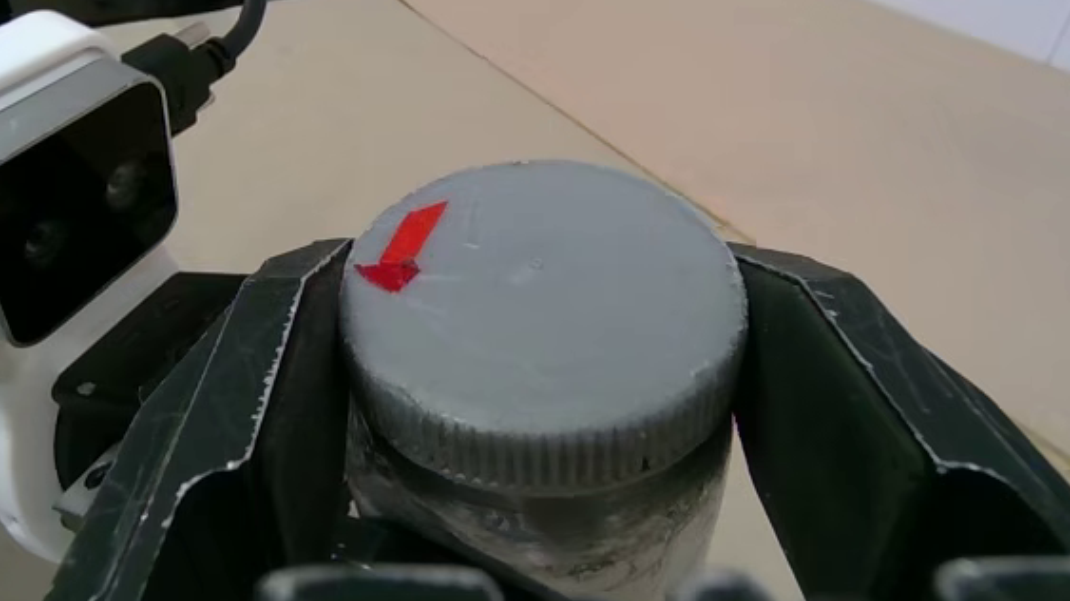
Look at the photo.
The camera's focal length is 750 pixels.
**Question:** how wide the whole lid is?
**Answer:** 4.4 centimeters

